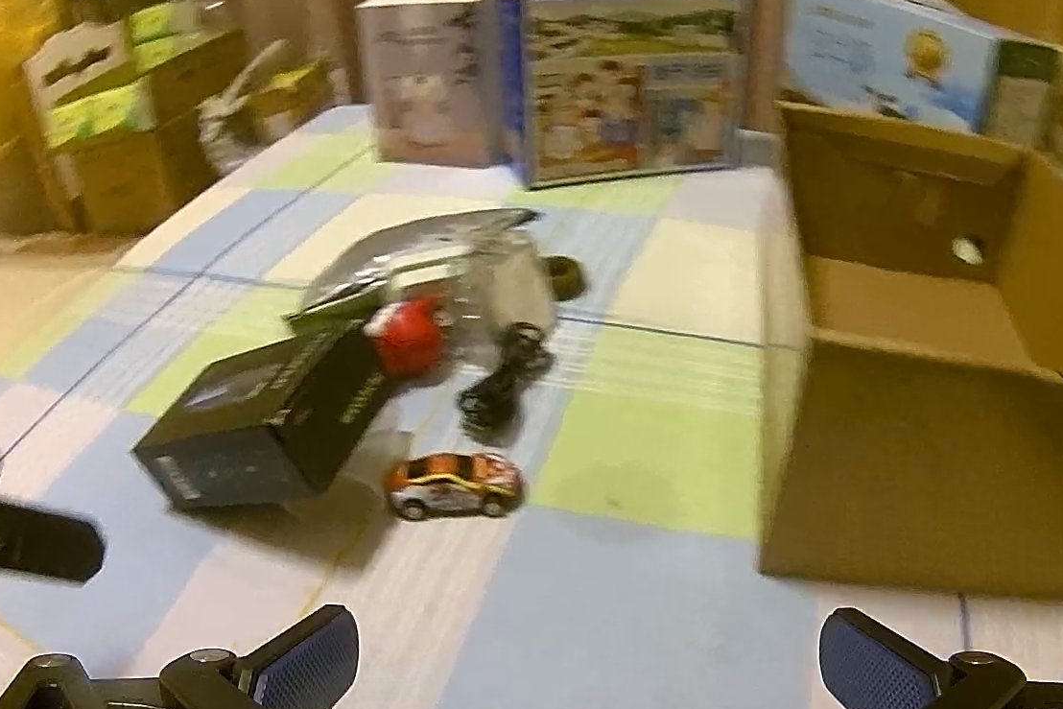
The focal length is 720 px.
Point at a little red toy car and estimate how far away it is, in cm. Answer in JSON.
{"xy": [427, 486], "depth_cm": 34.8}
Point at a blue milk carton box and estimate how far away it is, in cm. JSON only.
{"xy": [869, 49], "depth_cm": 59.7}
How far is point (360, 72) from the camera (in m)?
1.715
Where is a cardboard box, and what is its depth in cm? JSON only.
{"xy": [992, 408], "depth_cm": 24.3}
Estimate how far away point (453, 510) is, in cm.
35.9
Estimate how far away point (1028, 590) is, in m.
0.303
